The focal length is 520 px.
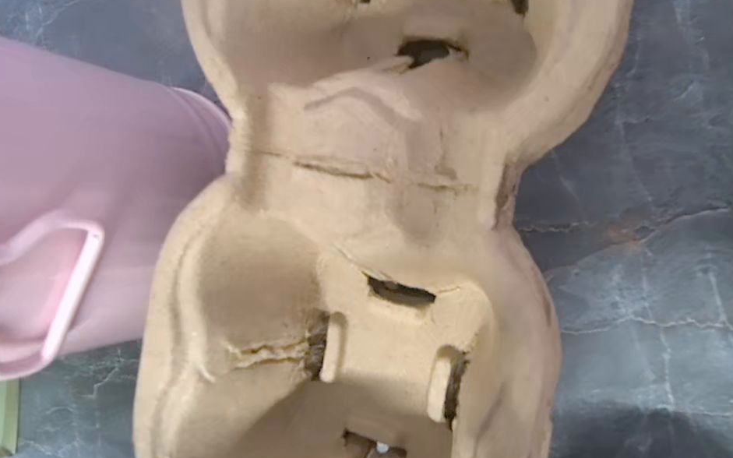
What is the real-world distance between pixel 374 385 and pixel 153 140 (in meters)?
0.10

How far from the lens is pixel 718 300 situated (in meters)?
0.13

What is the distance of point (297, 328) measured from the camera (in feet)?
0.54

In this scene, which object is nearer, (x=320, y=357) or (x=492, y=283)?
(x=492, y=283)

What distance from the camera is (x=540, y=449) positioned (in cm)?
10.1

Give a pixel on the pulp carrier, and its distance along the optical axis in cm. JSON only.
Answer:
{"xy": [377, 170], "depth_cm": 11.5}

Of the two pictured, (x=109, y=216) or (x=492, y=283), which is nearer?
(x=492, y=283)

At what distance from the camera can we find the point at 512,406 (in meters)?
0.10

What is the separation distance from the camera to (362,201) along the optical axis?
0.12m

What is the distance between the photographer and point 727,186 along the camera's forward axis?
0.432ft

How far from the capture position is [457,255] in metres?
0.11

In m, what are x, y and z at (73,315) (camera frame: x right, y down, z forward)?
(-0.078, 0.022, 0.154)

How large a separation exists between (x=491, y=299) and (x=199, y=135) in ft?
0.42

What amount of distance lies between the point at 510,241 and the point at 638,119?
2.67 inches

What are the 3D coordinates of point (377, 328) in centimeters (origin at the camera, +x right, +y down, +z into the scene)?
(0.5, 2.9, 16.4)

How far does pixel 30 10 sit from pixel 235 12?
0.19 m

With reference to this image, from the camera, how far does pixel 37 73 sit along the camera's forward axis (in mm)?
149

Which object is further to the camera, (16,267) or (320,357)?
(320,357)
